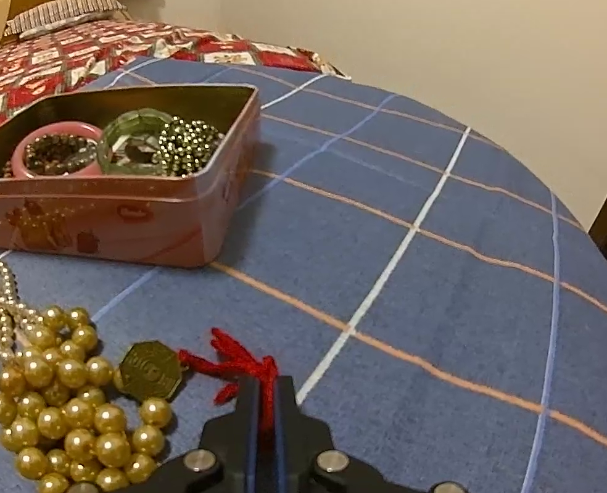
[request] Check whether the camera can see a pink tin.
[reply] yes
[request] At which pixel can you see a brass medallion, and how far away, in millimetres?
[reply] (149, 369), 121 mm
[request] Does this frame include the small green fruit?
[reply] no
